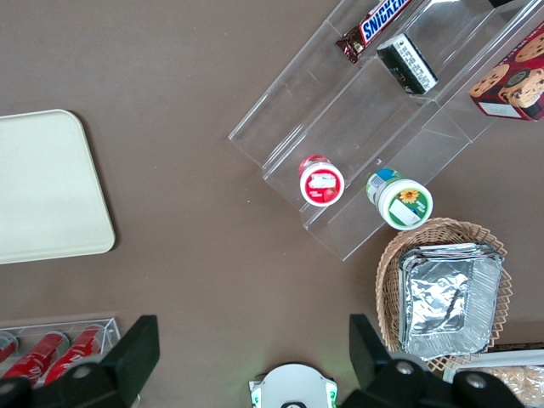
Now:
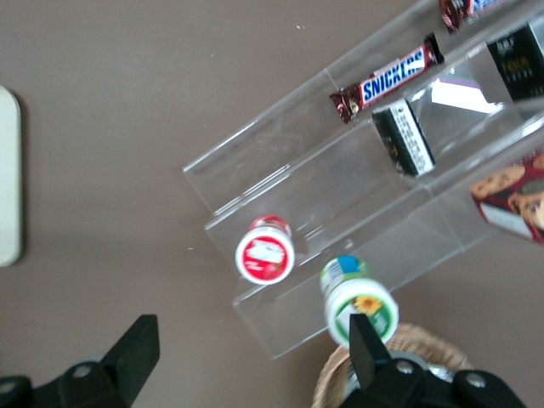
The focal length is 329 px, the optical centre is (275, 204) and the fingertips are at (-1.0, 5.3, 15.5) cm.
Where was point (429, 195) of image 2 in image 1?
[437, 105]
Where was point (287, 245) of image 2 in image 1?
[337, 172]
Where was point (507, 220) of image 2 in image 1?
[501, 109]
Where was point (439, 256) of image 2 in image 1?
[453, 152]
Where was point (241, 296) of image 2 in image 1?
[310, 220]
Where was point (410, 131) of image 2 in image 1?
[412, 58]
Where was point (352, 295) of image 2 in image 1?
[396, 191]
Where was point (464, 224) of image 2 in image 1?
[468, 122]
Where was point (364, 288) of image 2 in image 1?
[404, 185]
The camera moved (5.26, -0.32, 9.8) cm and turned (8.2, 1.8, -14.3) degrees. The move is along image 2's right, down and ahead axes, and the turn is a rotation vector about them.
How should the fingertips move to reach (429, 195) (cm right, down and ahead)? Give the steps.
Same point in image 1: (437, 105)
Lens distortion: small
Corrected for the turn = (437, 105) rotated by (-8.2, -1.8, 14.3) degrees = (434, 195)
Parallax in x = 434 - 429 = 5 px, too small to triangulate
Depth by eye: about 32.1 cm
Right of the camera = (x - centre x) * depth / focal length = (429 - 275) * 32.1 / 329 = 15.0 cm
Down from the camera = (y - centre y) * depth / focal length = (195 - 204) * 32.1 / 329 = -0.9 cm
From the fingertips = (right, down, depth) - fingertips = (15.0, -0.9, 32.1) - (-1.0, 5.3, 15.5) = (16.0, -6.2, 16.6) cm
Between the fingers? no
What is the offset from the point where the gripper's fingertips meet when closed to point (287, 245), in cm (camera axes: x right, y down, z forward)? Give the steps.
Same point in image 1: (337, 172)
Lens distortion: small
Corrected for the turn = (337, 172) rotated by (-8.2, -1.8, 14.3) degrees = (327, 234)
Parallax in x = 327 - 287 = 40 px
Pixels from centre = 327 - 275 = 52 px
Depth = (focal length * move right - pixels from centre * move ahead) / parallax = (329 * 5.26 - 52 * 9.8) / 40 = (1730.54 - 509.6) / 40 = 1220.94 / 40 = 30.5 cm
Right of the camera = (x - centre x) * depth / focal length = (287 - 275) * 30.5 / 329 = 1.1 cm
Down from the camera = (y - centre y) * depth / focal length = (245 - 204) * 30.5 / 329 = 3.8 cm
From the fingertips = (right, down, depth) - fingertips = (1.1, 3.8, 30.5) - (-1.0, 5.3, 15.5) = (2.1, -1.5, 15.0) cm
Between the fingers? no
